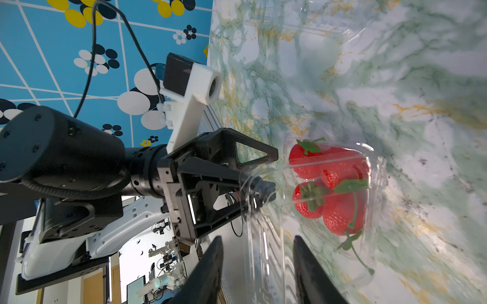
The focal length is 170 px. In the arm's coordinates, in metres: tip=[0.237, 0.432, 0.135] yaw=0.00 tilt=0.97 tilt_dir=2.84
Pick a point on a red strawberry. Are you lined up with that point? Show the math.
Red strawberry: at (338, 208)
Where the gripper would land if lowered vertically: (340, 197)
Offset right in the picture ~ 0.001 m
Offset up in the picture ~ -0.009 m
Picture right, in the arm's axes = (cos(yaw), sin(yaw)) = (cos(0.00), sin(0.00)) = (1.000, 0.000)
Picture up, in the arm's axes = (-sin(yaw), cos(yaw)) = (0.000, 1.000)
Move = offset right * picture right + offset up * picture up = 0.001 * (1.000, 0.000) + (-0.009) * (0.000, 1.000) = (0.001, -0.009) m
New position = tip + move = (0.237, 0.432) + (0.001, -0.009) = (0.238, 0.423) m
Distance to move = sqrt(0.001**2 + (-0.009)**2) = 0.009 m
Lined up (within 0.02 m)? 0.009 < 0.02, so yes
